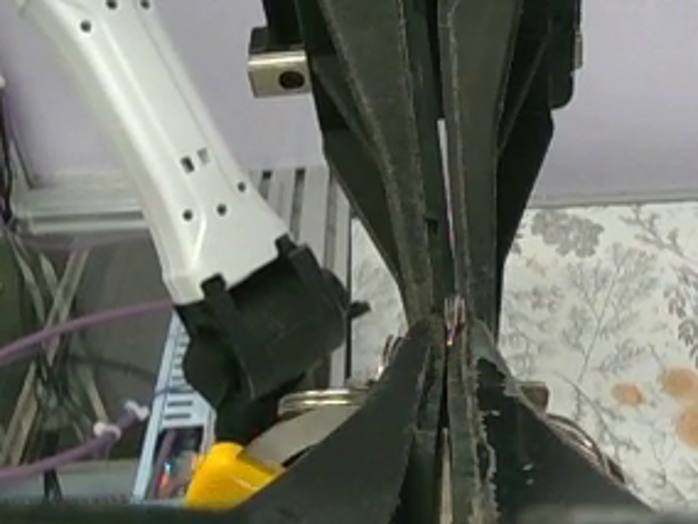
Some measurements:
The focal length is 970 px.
### So is the spot at pixel x=623, y=116 further from the camera than 40 cm, would you say?
[A] Yes
[B] No
[A]

### So is the spot at pixel x=210, y=124 further from the camera than 20 cm, would you say?
[A] No
[B] Yes
[B]

### So is the spot at pixel x=401, y=242 further from the camera than 20 cm, would you say?
[A] No
[B] Yes
[A]

### So is the spot at pixel x=89, y=271 further from the camera than 100 cm, would you say?
[A] Yes
[B] No
[B]

